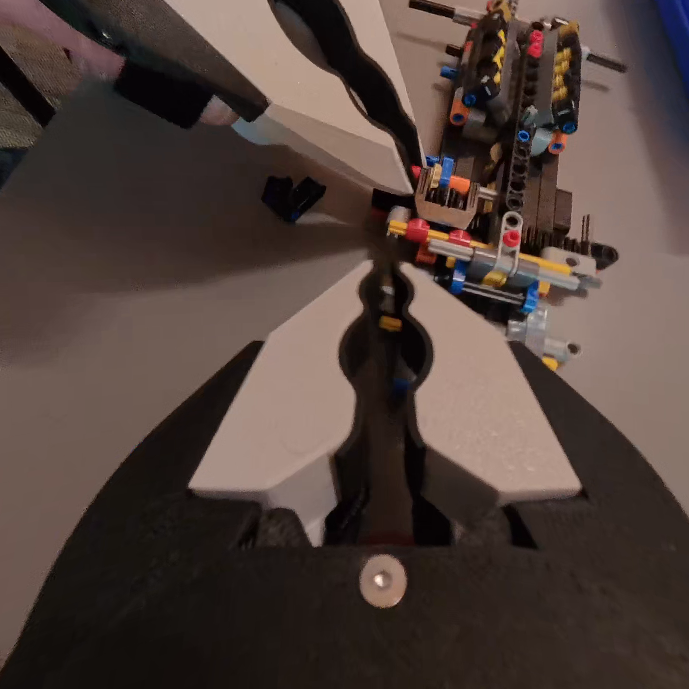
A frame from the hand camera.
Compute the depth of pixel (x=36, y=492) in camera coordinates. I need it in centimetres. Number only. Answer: 14.8
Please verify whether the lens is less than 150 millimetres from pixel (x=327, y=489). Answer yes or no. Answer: Yes.
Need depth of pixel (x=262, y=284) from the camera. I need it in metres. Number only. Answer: 0.166
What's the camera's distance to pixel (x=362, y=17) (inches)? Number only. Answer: 4.6
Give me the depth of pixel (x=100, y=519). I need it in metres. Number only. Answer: 0.067
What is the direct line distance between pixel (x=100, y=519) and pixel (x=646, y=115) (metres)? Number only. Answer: 0.277
